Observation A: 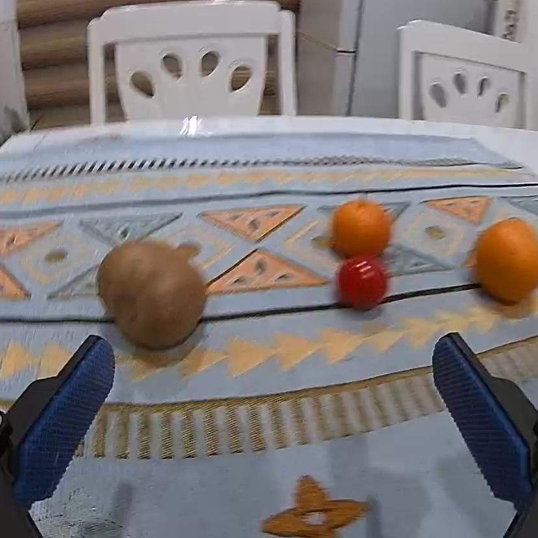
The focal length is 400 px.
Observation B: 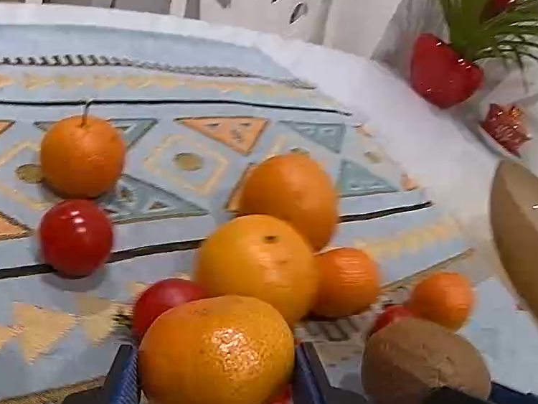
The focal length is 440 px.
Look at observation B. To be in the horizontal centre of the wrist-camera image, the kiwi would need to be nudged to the left.
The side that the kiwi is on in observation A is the left.
